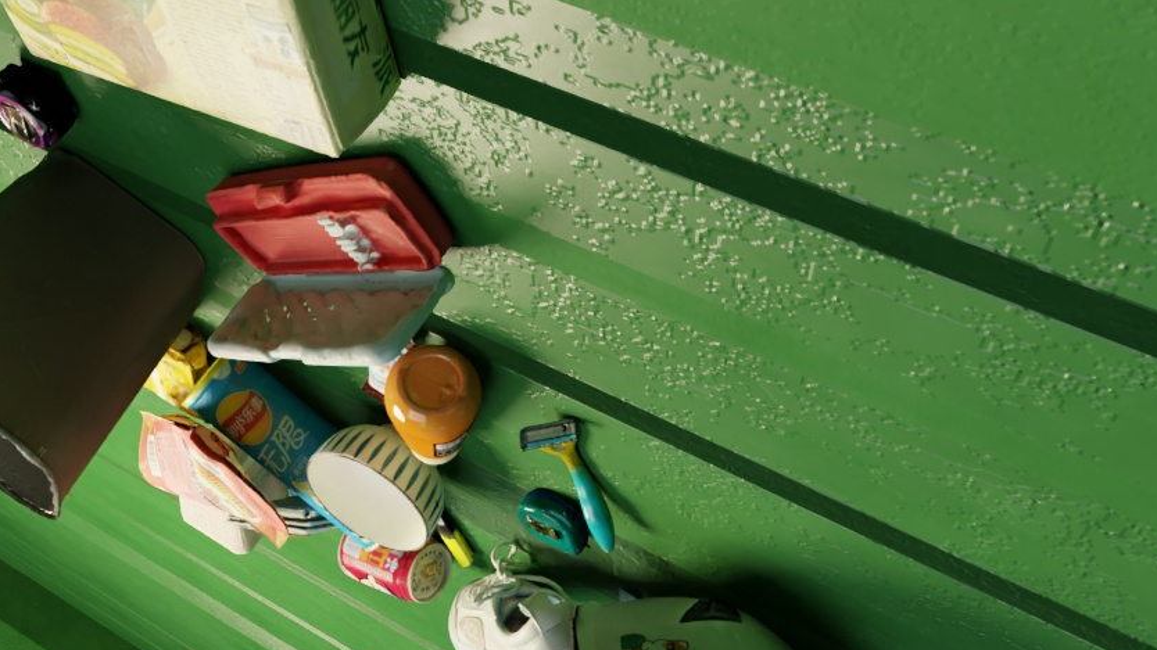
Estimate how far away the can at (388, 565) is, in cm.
121.7
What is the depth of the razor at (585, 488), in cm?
89.9
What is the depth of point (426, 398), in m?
0.880
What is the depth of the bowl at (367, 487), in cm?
104.2
